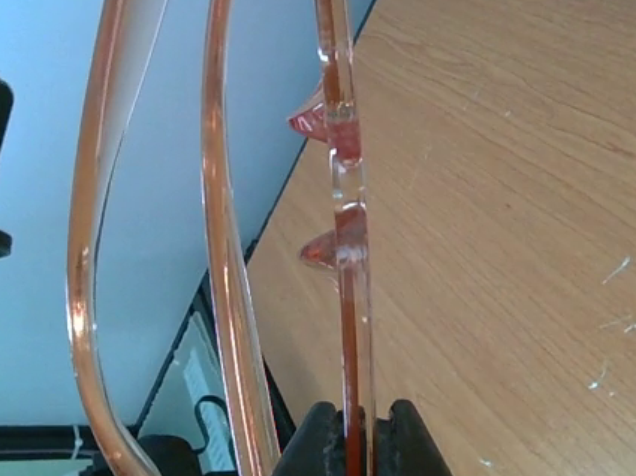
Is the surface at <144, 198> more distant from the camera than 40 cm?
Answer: yes
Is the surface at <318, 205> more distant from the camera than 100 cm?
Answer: no
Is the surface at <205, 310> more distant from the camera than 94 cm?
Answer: no
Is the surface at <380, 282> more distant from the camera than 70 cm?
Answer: no
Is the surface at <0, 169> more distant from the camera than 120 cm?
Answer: no
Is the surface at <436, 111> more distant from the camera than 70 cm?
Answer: no
